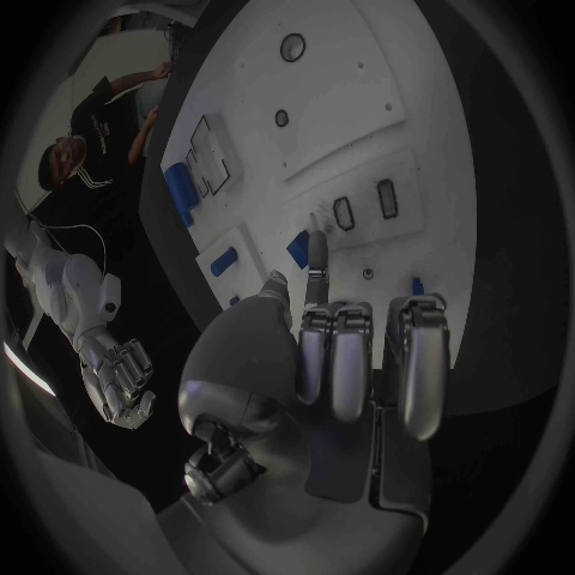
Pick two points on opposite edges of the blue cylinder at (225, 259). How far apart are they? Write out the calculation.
Actual size ≈ 3.8 cm
Edge pixels: (212, 273), (235, 251)
Size in the image = √((235 - 212)² + (273 - 251)²) = 32 px
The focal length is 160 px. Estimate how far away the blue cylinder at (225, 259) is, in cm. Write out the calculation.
Depth = focal length × actual size / size in the image = 160 × 3.8 / 32 = 19.0 cm
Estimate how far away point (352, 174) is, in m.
0.11
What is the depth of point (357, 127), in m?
0.09
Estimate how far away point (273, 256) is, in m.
0.20
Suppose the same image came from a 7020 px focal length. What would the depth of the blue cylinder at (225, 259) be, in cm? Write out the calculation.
Depth = focal length × actual size / size in the image = 7020 × 3.8 / 32 = 833.6 cm
